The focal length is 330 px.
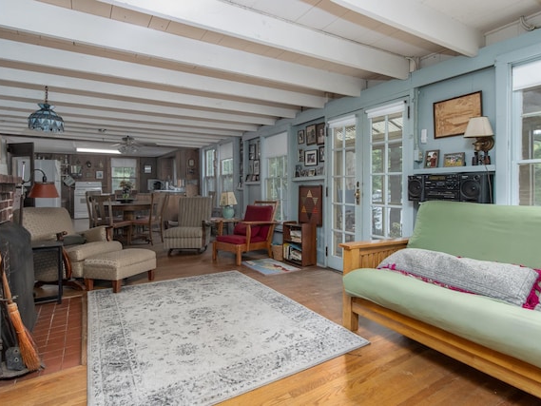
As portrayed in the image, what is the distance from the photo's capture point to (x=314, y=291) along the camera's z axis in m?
3.48

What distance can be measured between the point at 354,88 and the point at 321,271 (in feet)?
7.74

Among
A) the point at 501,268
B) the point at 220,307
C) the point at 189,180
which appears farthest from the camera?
the point at 189,180

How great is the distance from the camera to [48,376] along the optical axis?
2.00 metres

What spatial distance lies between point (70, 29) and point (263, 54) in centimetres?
159

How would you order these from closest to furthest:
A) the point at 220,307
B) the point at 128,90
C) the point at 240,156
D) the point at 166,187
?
the point at 220,307
the point at 128,90
the point at 240,156
the point at 166,187

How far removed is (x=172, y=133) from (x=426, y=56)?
5.00m

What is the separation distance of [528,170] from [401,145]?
4.11ft

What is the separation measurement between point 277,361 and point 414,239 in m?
1.49

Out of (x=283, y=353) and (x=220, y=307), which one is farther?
(x=220, y=307)

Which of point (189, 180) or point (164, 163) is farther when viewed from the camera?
point (164, 163)

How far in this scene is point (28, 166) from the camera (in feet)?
29.4

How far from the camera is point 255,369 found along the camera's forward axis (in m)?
1.98

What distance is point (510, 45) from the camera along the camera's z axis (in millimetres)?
2474

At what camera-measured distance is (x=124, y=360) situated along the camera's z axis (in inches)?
83.3

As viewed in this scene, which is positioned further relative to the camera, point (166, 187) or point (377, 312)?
point (166, 187)

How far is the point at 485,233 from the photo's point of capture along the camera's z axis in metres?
2.28

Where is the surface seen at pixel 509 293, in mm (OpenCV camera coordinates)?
(1336, 505, 1768)

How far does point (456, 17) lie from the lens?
8.14 feet

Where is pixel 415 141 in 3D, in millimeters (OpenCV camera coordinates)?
(1485, -635, 3284)

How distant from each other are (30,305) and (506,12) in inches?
167

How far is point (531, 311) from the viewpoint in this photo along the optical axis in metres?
1.56

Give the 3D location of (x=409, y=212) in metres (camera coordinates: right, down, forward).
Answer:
(1.46, 0.10, 3.35)
